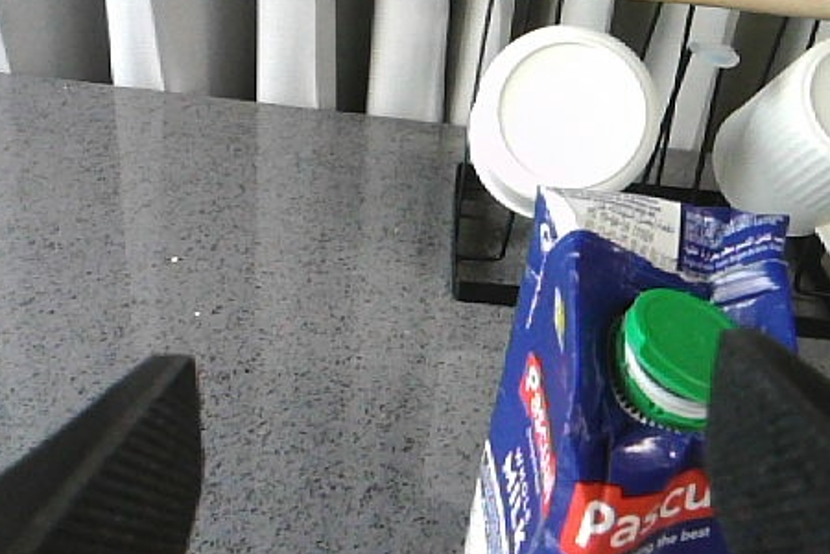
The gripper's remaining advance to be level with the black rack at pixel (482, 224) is 41.7 centimeters.
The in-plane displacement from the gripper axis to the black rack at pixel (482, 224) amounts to 1.0 centimeters to the right and 15.4 centimeters down.
